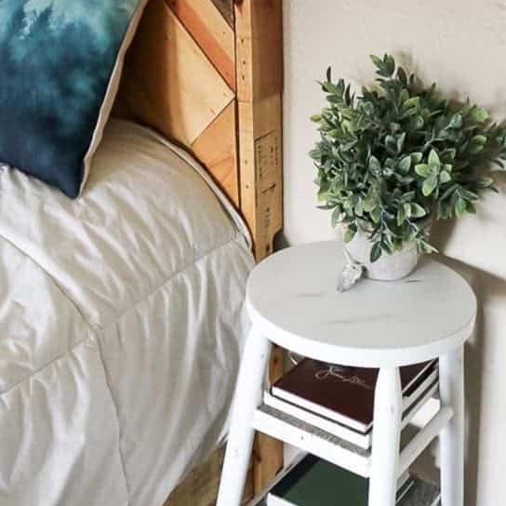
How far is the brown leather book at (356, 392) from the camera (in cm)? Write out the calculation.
Opposite edges: (270, 393), (418, 396)
Real size ≈ 19.9 cm
Size in pixels = √((418 − 270)² + (396 − 393)²) = 148 px
Focal length ≈ 850 px
Distance from the camera = focal length × real size / size in pixels = 850 × 19.9 / 148 = 114.3 cm
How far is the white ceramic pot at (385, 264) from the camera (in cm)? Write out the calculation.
Opposite edges: (344, 248), (418, 262)
Real size ≈ 10.2 cm
Size in pixels = √((418 − 344)² + (262 − 248)²) = 75 px
Distance from the camera = focal length × real size / size in pixels = 850 × 10.2 / 75 = 115.6 cm
